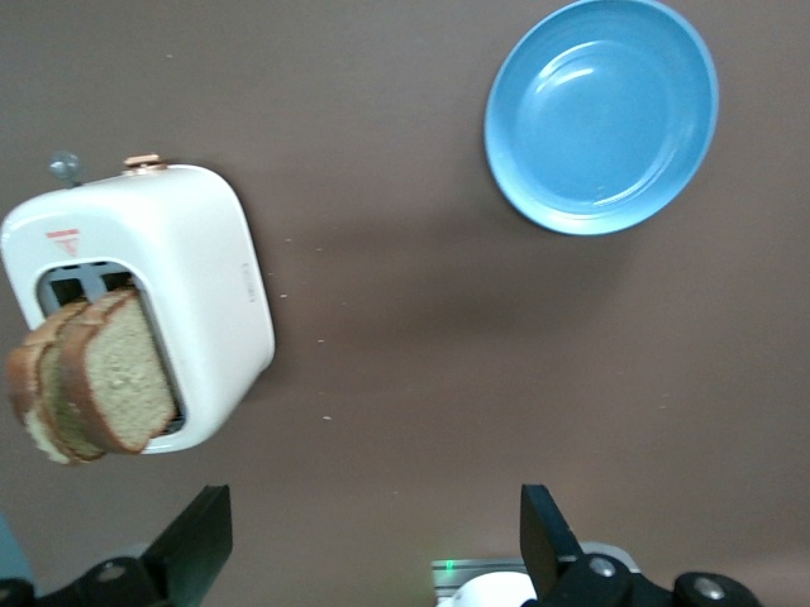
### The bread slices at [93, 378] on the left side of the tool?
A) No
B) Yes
B

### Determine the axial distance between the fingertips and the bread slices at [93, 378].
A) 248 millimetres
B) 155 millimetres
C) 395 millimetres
B

